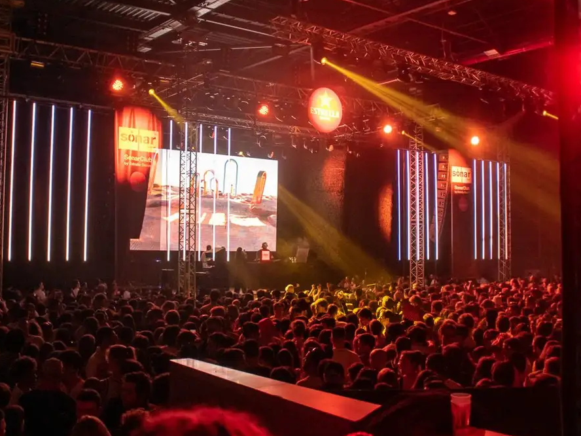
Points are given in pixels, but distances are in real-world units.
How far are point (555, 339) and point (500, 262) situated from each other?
1630 cm

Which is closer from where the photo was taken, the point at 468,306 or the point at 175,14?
the point at 468,306

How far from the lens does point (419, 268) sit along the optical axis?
763 inches

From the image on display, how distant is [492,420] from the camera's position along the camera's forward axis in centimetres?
533

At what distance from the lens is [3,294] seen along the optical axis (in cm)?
1594

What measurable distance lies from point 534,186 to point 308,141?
860 centimetres

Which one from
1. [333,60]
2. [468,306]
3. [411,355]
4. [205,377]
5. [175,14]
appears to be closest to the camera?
[205,377]

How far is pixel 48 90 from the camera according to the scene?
18.2 meters

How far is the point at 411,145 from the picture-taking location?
23.6 metres

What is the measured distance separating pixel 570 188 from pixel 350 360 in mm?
3026

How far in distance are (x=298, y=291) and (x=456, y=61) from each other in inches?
269

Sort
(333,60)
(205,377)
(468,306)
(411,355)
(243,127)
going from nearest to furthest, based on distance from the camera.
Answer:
(205,377)
(411,355)
(468,306)
(333,60)
(243,127)

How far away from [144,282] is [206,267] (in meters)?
1.86

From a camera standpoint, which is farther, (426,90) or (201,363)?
(426,90)

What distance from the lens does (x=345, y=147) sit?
2295 cm

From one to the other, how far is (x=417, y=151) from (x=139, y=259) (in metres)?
8.36

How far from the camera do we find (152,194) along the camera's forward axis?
20.3 metres

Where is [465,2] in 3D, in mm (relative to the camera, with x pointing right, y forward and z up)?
(3388, 13917, 4177)

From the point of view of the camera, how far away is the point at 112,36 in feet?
53.5

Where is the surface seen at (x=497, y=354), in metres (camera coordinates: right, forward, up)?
(1.99, 7.01, -1.31)

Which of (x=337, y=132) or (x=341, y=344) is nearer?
(x=341, y=344)

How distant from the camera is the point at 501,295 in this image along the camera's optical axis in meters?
14.5

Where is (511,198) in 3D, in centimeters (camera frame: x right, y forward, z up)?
(786, 2580, 72)
